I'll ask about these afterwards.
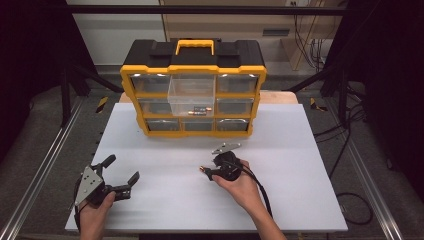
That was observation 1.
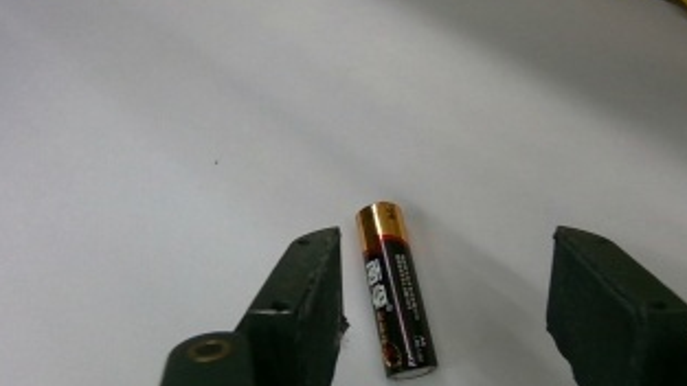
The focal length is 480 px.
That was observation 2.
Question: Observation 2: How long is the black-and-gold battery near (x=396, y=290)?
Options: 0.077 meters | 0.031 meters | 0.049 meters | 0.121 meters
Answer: 0.049 meters

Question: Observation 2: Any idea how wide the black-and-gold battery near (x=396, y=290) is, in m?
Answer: 0.012 meters.

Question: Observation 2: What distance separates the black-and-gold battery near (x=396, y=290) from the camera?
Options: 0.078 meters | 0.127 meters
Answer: 0.127 meters

